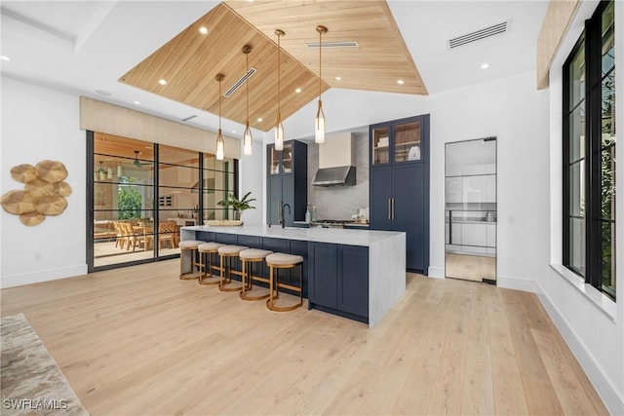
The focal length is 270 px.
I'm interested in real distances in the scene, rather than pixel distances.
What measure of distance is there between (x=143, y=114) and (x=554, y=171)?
6637 millimetres

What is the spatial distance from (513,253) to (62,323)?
560cm

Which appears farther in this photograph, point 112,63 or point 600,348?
point 112,63

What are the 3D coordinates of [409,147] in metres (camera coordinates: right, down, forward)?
(1.76, -1.08, 4.93)

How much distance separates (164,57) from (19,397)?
3875 mm

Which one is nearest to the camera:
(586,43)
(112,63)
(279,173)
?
(586,43)

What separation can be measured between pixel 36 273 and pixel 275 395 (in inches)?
190

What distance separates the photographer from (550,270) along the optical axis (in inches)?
120

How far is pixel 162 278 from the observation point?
4.57 metres

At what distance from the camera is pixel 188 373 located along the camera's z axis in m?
1.98

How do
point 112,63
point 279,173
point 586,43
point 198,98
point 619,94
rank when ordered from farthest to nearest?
point 279,173, point 198,98, point 112,63, point 586,43, point 619,94

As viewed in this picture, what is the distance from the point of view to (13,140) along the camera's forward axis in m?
4.12

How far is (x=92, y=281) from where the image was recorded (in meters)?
4.39

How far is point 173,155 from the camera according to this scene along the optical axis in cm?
621

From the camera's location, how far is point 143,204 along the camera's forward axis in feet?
18.9

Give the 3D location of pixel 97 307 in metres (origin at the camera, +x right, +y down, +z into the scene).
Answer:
(-2.55, 1.18, 3.26)

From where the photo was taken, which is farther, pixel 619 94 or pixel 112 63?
pixel 112 63

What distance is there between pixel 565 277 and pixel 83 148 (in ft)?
22.8

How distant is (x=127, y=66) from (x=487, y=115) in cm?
520

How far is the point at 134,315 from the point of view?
3.03 meters

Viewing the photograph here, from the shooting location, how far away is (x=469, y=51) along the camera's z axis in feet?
11.1

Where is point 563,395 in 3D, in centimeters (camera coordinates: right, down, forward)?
(159, 119, 174)
